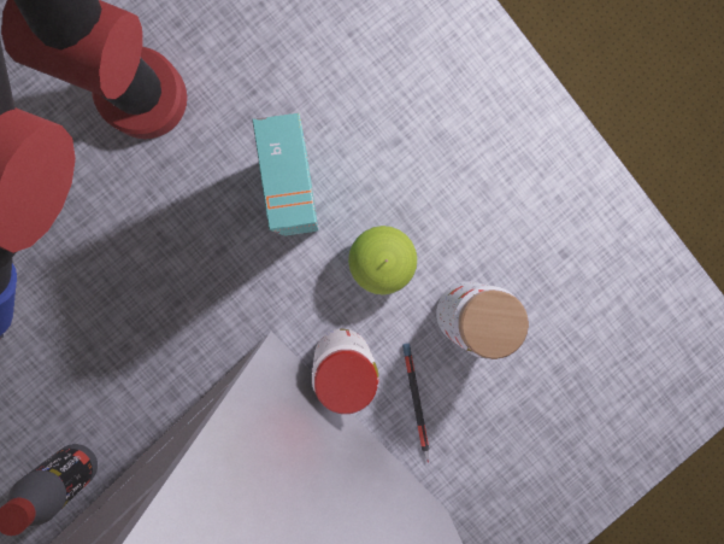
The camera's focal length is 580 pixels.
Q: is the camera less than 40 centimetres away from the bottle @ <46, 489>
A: Nope
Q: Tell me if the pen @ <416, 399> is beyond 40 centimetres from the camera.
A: Yep
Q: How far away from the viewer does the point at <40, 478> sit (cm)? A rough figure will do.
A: 57 centimetres from the camera.
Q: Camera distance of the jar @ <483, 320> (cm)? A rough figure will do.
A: The depth is 57 centimetres.
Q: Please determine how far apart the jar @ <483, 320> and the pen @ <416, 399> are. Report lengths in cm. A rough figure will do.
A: They're about 16 centimetres apart.
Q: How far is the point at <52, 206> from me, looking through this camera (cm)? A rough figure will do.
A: The depth is 33 centimetres.
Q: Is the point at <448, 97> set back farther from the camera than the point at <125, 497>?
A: Yep
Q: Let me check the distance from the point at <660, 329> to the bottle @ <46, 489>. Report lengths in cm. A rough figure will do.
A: approx 70 centimetres
